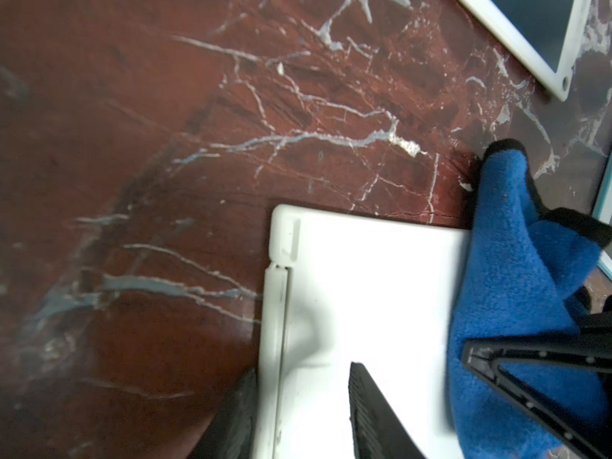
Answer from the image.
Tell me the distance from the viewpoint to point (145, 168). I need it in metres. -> Around 0.073 m.
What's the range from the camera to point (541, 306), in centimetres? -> 12.0 cm, roughly.
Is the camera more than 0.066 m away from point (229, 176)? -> yep
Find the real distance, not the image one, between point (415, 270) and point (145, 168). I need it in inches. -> 4.7 in or so.
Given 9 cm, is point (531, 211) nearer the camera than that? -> nope
